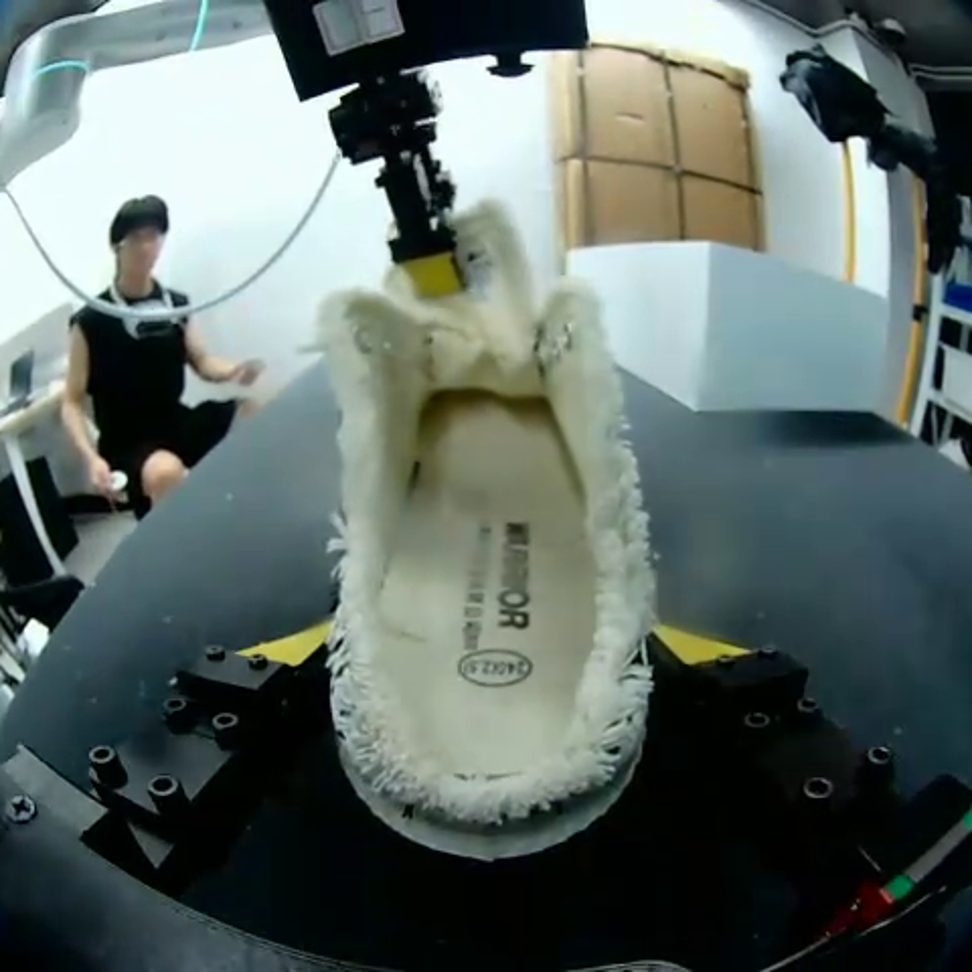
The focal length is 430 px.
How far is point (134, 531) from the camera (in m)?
0.184
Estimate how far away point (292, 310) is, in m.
1.371
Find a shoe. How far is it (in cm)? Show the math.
Position in the image: (491, 677)
Edge pixels: (338, 535), (647, 525)
Span in pixels = √((647 − 338)² + (535 − 525)²) = 309 px
Real span ≈ 7.6 cm
Distance from the camera = focal length × real span ÷ span in pixels = 430 × 7.6 ÷ 309 = 10.6 cm
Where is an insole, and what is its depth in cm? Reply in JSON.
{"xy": [487, 592], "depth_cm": 11.7}
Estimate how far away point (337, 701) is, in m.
0.077
